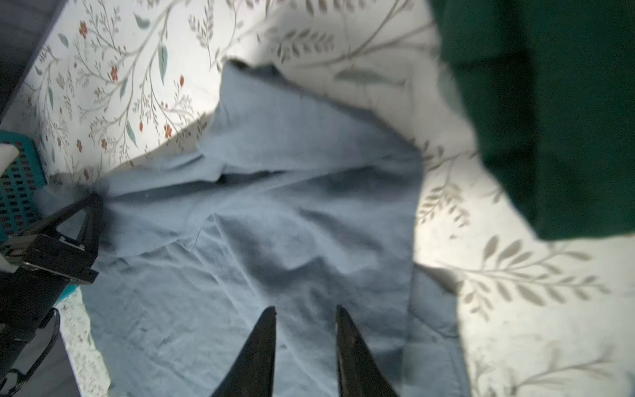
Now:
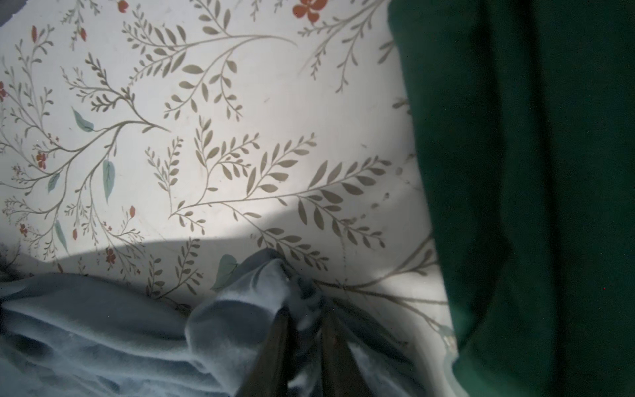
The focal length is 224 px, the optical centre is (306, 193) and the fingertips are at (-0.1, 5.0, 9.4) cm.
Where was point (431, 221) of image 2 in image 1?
out of view
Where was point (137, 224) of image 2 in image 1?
[186, 90]
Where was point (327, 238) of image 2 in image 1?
[331, 18]
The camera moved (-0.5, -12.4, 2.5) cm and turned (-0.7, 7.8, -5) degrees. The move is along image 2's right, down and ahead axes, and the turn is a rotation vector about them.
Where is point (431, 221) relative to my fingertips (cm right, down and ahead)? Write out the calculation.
In image 1: out of view, so can't triangulate
Depth by eye: about 9.4 cm
Right of the camera = (x - centre x) * depth / focal length = (431 - 306) * 9.4 / 224 = 5.2 cm
Down from the camera = (y - centre y) * depth / focal length = (221 - 193) * 9.4 / 224 = 1.2 cm
From the fingertips = (right, down, depth) - fingertips = (5.2, 1.2, 9.4) - (-0.1, 5.0, 9.4) = (5.3, -3.8, 0.0) cm
If I closed now, would that point be between the fingertips? no
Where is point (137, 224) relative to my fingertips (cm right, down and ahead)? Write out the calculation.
In image 1: (186, 90)
Lens distortion: small
Corrected for the turn = (186, 90) rotated by (0.7, -7.8, 5) degrees = (153, 65)
Parallax in y = 65 - 224 = -159 px
Pixels from centre = 65 - 193 = -128 px
Depth = (focal length * move down - pixels from centre * move ahead) / parallax = (224 * (-12.4) - (-128) * 2.5) / (-159) = (-2777.6 - (-320)) / (-159) = -2457.6 / (-159) = 15.5 cm
Right of the camera = (x - centre x) * depth / focal length = (137 - 306) * 15.5 / 224 = -11.7 cm
Down from the camera = (y - centre y) * depth / focal length = (224 - 193) * 15.5 / 224 = 2.1 cm
From the fingertips = (right, down, depth) - fingertips = (-11.7, 2.1, 15.5) - (-0.1, 5.0, 9.4) = (-11.6, -2.9, 6.1) cm
If I closed now, would that point be between the fingertips? no
